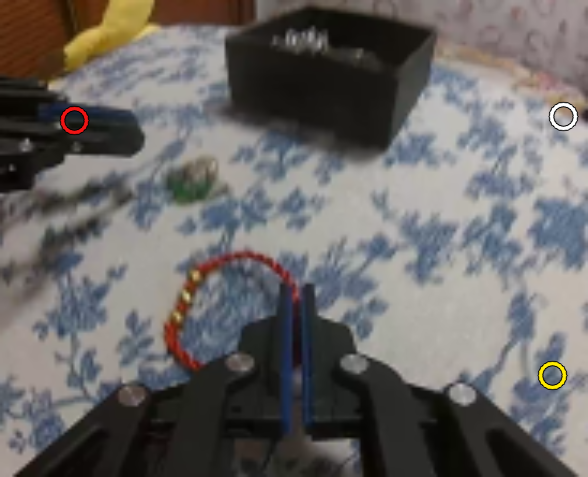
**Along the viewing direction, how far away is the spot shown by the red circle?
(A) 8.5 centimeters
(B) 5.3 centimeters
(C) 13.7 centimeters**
C

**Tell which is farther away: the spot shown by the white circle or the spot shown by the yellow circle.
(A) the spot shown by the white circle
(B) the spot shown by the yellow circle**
A

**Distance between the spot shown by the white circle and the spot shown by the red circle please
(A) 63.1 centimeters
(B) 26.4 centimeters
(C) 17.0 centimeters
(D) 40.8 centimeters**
D

